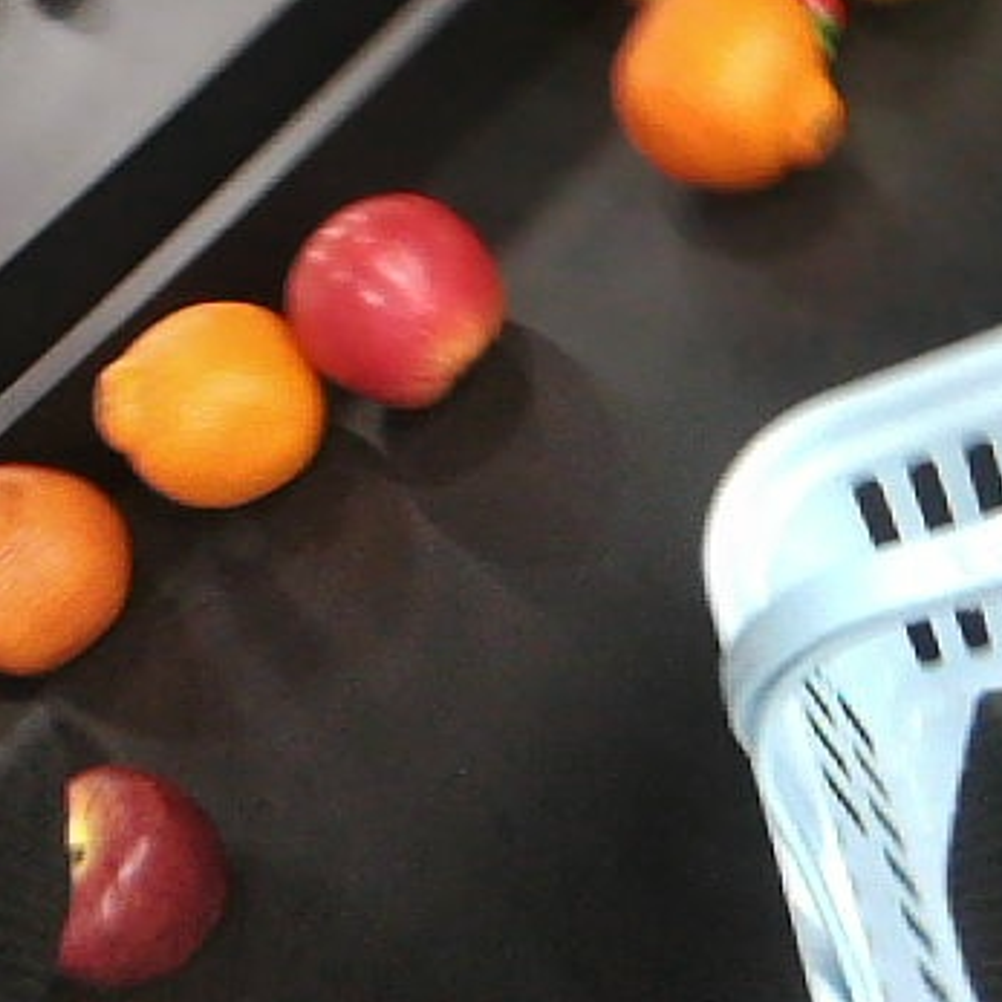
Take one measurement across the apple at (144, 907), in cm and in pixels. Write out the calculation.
Real size ~ 7.2 cm
Endpoints: (141, 982), (152, 775)
Size in the image = sqrt((152 - 141)**2 + (982 - 775)**2) = 207 px
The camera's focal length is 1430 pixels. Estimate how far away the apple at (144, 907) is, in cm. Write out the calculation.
Distance = focal length * real size / size in the image = 1430 * 7.2 / 207 = 49.7 cm
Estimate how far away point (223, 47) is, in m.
0.758
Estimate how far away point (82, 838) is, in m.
0.517
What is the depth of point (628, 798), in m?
0.515
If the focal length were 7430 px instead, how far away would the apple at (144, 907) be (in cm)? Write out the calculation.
Distance = focal length * real size / size in the image = 7430 * 7.2 / 207 = 258.4 cm
